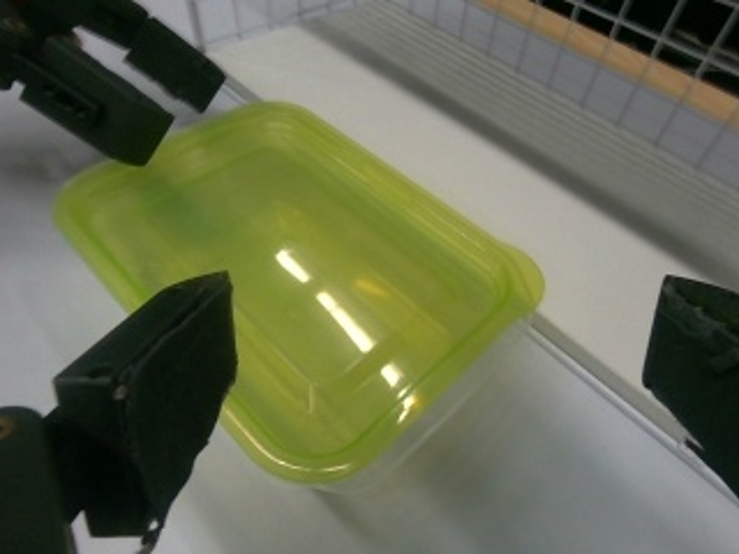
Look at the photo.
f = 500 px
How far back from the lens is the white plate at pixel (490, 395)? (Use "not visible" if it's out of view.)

not visible

